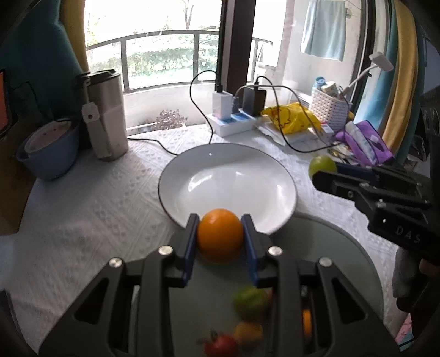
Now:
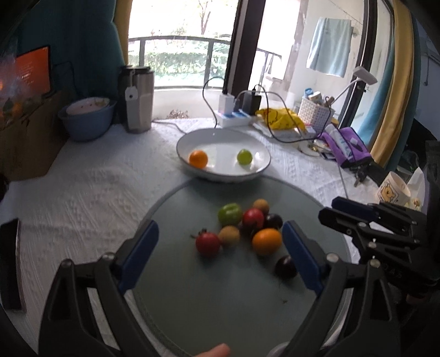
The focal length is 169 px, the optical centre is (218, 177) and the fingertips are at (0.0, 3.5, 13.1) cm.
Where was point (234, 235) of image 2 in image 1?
[258, 335]
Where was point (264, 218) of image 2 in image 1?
[299, 295]
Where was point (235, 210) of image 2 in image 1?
[258, 300]
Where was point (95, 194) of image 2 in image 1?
[68, 266]
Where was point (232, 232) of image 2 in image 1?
[254, 332]
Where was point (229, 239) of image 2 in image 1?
[251, 341]
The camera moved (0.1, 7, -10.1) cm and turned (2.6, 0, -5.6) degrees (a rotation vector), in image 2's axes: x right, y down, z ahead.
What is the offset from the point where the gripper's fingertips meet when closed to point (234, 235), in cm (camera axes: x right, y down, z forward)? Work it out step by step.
In image 1: (258, 335)
Lens distortion: too large to triangulate
Depth by eye ≈ 18.5 cm
Right of the camera ≈ 1.9 cm
Down from the camera ≈ 6.7 cm
Offset = (right, down, depth) − fingertips = (1.9, 6.7, 18.5) − (0.0, 3.5, 13.1) = (1.9, 3.2, 5.4) cm
Between the fingers? no
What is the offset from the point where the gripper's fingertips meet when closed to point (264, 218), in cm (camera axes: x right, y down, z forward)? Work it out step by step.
In image 1: (299, 295)
Lens distortion: too large to triangulate
Depth by eye ≈ 21.1 cm
Right of the camera ≈ 6.1 cm
Down from the camera ≈ 5.4 cm
Offset = (right, down, depth) − fingertips = (6.1, 5.4, 21.1) − (0.0, 3.5, 13.1) = (6.1, 1.9, 8.0) cm
Between the fingers? no
